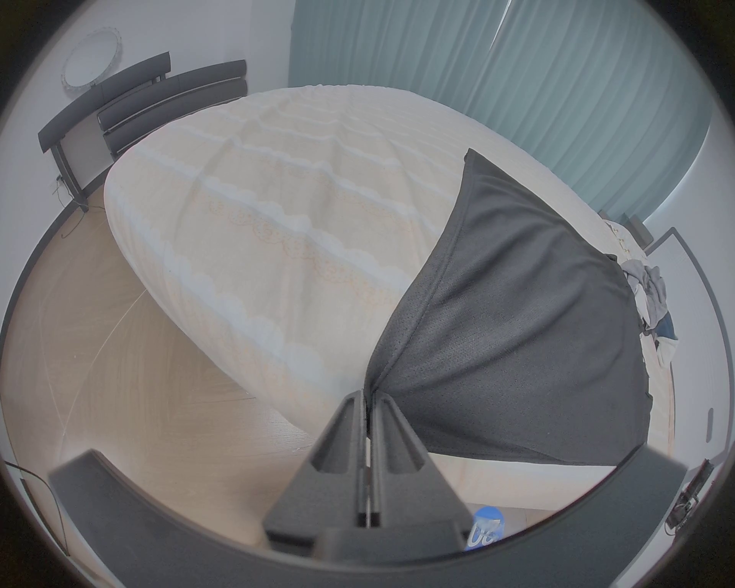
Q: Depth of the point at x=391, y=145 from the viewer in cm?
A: 25.1
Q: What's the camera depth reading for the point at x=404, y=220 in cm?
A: 16.8
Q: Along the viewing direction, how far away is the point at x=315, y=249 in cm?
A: 13.3
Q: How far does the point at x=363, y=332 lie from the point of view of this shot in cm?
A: 11.4
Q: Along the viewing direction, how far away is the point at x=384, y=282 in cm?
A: 13.3
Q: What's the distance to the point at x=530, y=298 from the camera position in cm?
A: 14.7
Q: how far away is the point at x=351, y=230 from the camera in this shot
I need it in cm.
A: 14.9
